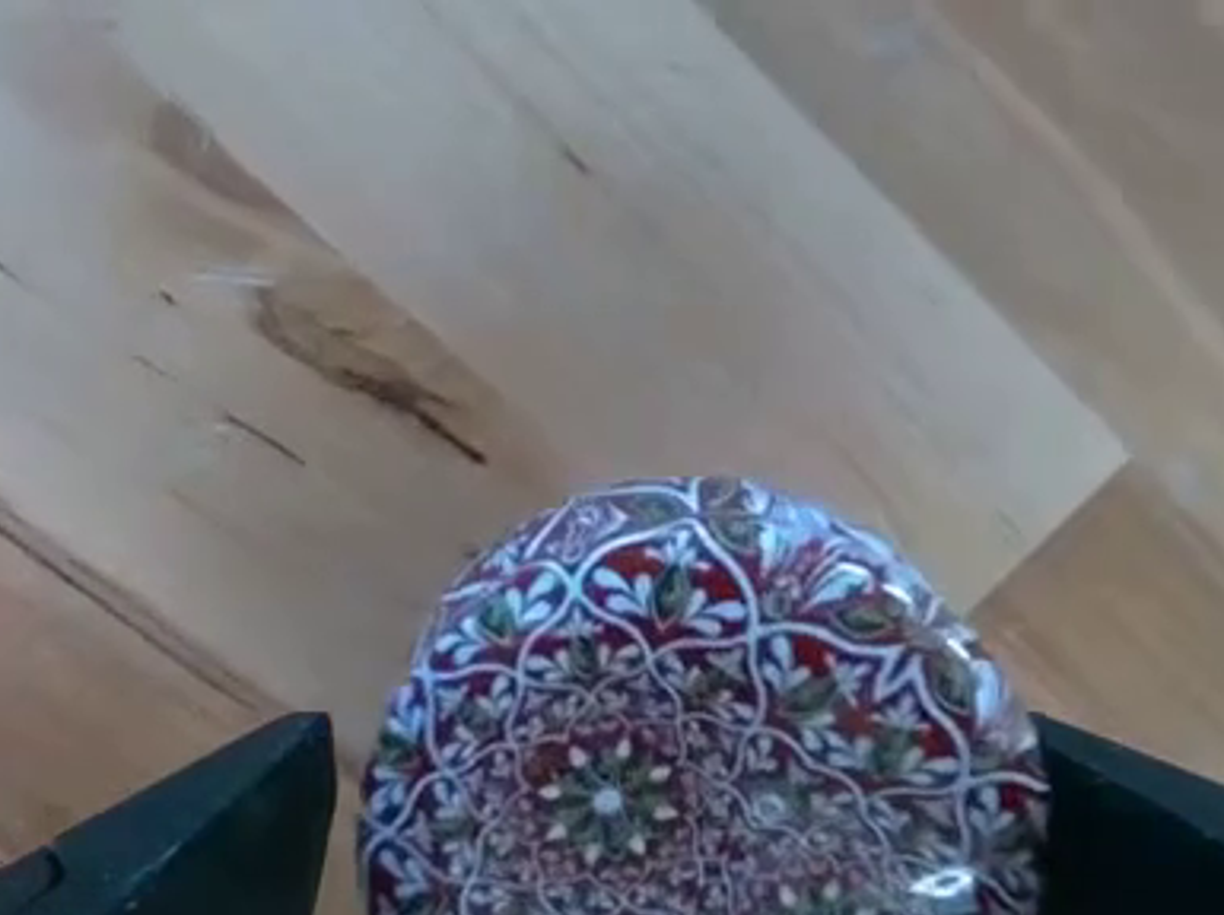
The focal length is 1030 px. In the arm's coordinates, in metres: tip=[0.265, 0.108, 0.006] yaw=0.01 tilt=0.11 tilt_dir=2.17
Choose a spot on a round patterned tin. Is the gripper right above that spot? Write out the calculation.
Round patterned tin: pixel (707, 808)
Spot straight below the gripper: (682, 748)
Gap right in the image ≈ 0.001 m
Gap up in the image ≈ 0.005 m (measured parallel to the ground, though from here the point appears below the landing spot)
Image right, in the arm's axes = (cos(yaw), sin(yaw)) = (cos(0.01), sin(0.01)) = (1.000, 0.010)
Image up, in the arm's axes = (-sin(yaw), cos(yaw)) = (-0.010, 1.000)
Move = gap right × image right + gap up × image up = 0.001 × (1.000, 0.010) + 0.005 × (-0.010, 1.000) = (0.001, 0.005) m
Goal = tip + move = (0.265, 0.108) + (0.001, 0.005) = (0.266, 0.113) m
Length of the move = √(0.001² + 0.005²) = 0.005 m
Lined up (within 0.02 m)? 0.005 < 0.02, so yes
